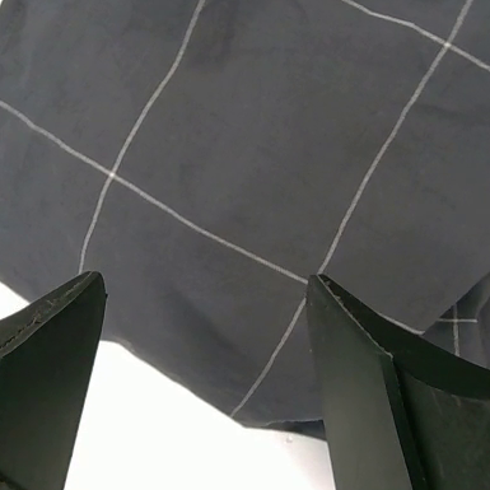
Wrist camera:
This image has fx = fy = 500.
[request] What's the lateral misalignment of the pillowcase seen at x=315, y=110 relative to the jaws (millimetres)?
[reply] 40 millimeters right
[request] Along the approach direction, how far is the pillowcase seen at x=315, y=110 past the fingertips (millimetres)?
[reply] ~70 millimeters
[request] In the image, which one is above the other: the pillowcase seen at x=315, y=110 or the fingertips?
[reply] the pillowcase seen at x=315, y=110
